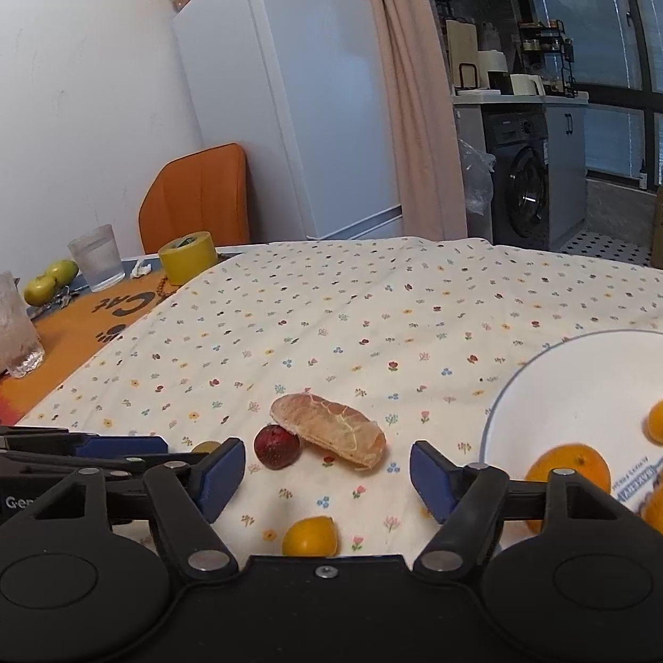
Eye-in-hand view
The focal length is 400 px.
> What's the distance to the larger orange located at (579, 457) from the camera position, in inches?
Roughly 5.4 in.
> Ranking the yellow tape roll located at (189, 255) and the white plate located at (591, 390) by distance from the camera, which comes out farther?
The yellow tape roll, by depth.
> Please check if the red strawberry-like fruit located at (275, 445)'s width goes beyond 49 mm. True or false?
False.
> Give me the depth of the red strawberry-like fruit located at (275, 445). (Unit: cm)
Maybe 21.7 cm.
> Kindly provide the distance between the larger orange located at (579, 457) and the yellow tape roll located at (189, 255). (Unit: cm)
roughly 49.7 cm
